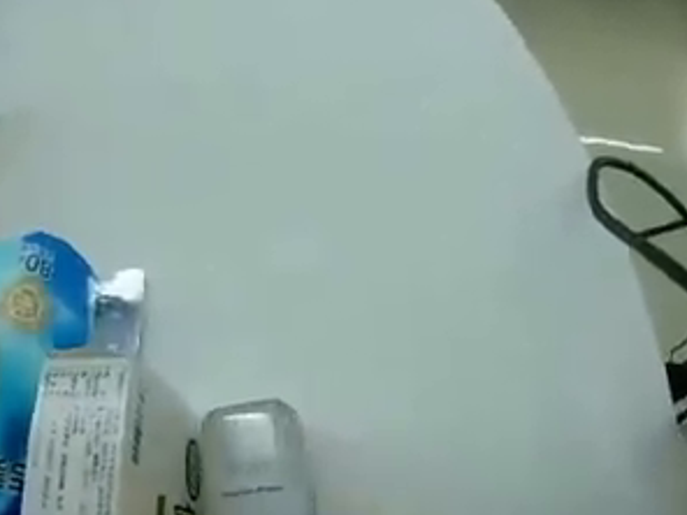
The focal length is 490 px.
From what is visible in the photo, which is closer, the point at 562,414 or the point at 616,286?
the point at 562,414

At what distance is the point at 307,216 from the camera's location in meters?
0.25

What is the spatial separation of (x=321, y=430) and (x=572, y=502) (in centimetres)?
11.4

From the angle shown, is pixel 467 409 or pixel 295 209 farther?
pixel 295 209

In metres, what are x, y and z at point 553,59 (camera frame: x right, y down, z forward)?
(0.930, -0.857, 1.851)

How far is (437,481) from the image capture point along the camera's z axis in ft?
0.58

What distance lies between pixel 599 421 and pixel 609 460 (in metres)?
0.02

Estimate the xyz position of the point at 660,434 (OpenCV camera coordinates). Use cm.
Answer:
(15.9, 7.8, 19.0)

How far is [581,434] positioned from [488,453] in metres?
0.05

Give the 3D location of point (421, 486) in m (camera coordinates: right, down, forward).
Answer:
(0.034, 0.088, 0.177)

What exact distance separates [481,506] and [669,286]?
1505 millimetres

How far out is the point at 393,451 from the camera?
0.18 m

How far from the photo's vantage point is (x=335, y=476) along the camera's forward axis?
17.6 cm

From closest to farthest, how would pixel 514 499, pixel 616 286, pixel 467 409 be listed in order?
pixel 514 499, pixel 467 409, pixel 616 286

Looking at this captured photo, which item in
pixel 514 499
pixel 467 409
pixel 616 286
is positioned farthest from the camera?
pixel 616 286

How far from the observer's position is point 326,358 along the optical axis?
0.667 ft

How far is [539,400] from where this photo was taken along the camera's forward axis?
0.662ft

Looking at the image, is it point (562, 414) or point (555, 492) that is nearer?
point (555, 492)

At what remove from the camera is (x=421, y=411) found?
0.19 meters

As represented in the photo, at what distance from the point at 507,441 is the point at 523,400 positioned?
0.02 m

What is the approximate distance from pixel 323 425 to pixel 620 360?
154 millimetres

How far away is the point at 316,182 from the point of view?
0.27m

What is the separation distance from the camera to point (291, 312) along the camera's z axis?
0.22m
